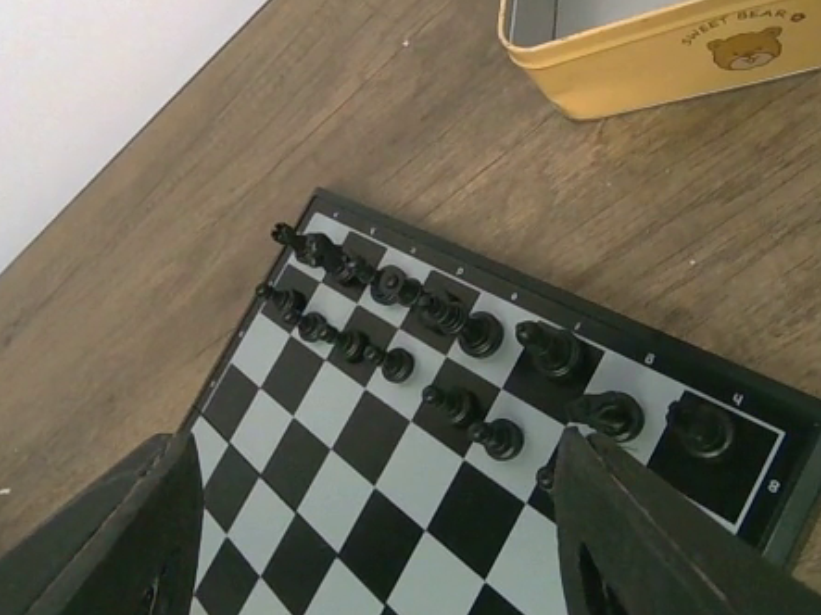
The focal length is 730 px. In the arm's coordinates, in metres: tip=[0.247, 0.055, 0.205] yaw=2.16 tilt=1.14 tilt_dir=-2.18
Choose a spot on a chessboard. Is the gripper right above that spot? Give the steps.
Chessboard: pixel (391, 395)
Going straight down, the gripper lands at: (763, 598)
Error right in the image ≈ -0.127 m
Error up in the image ≈ 0.086 m
Image right, in the arm's axes = (cos(yaw), sin(yaw)) = (cos(2.16), sin(2.16)) = (-0.556, 0.831)
Image up, in the arm's axes = (-sin(yaw), cos(yaw)) = (-0.831, -0.556)
Move = error right * image right + error up * image up = -0.127 * (-0.556, 0.831) + 0.086 * (-0.831, -0.556) = (-0.001, -0.153) m
Target = tip + move = (0.247, 0.055) + (-0.001, -0.153) = (0.246, -0.098) m
Length of the move = sqrt((-0.001)^2 + (-0.153)^2) = 0.153 m
Lined up (within 0.02 m)? 0.153 >= 0.02, so no
